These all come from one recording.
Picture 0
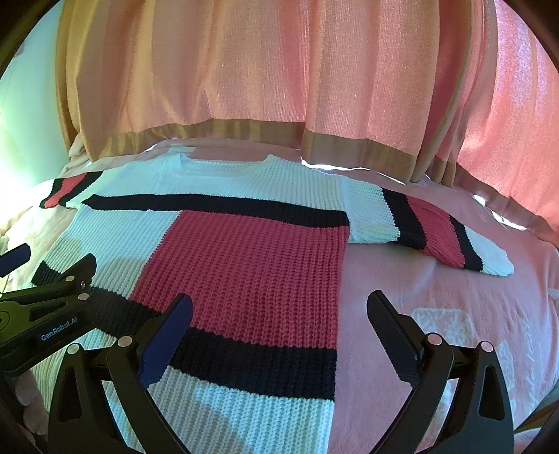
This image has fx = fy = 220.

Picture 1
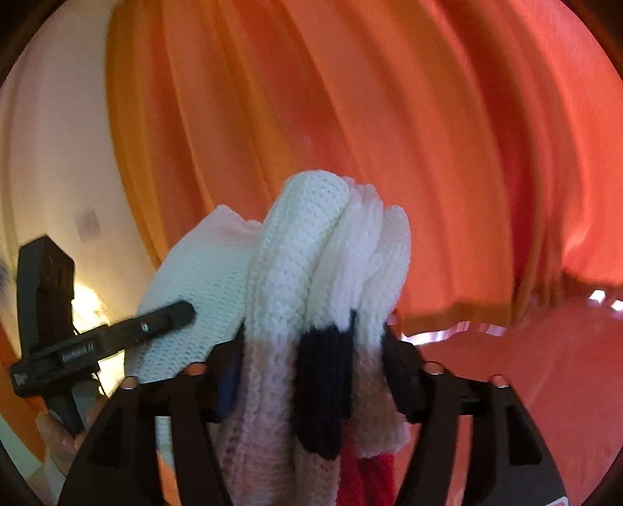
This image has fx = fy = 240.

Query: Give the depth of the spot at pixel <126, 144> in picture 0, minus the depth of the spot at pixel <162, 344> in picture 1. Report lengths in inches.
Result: 13.0 inches
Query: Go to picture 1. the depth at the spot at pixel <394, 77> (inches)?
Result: 12.1 inches
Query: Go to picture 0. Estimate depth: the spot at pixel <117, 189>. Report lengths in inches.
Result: 13.0 inches
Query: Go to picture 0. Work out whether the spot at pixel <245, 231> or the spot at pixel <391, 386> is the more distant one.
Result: the spot at pixel <245, 231>
